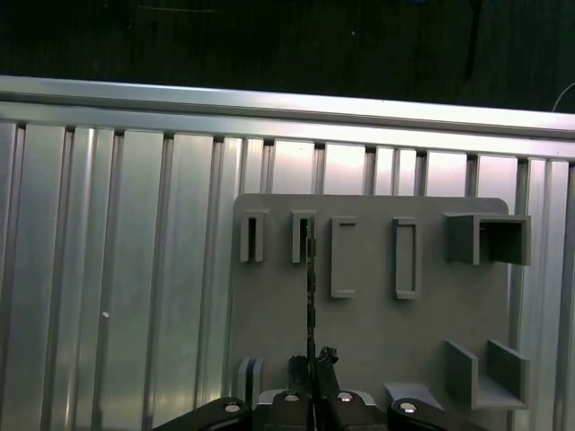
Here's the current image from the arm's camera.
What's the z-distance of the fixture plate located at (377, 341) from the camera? 0.267 m
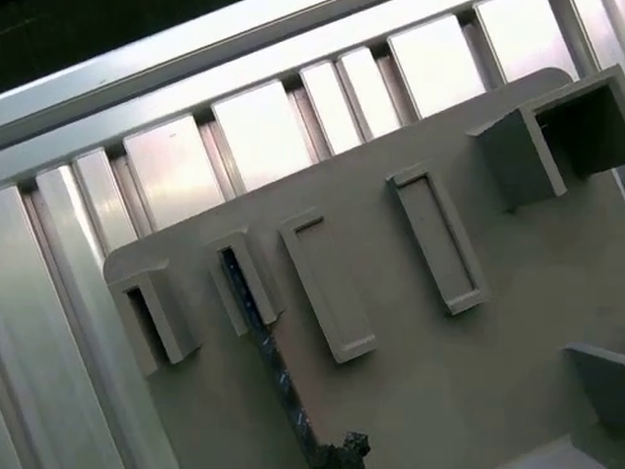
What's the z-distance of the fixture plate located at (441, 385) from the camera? 0.202 m
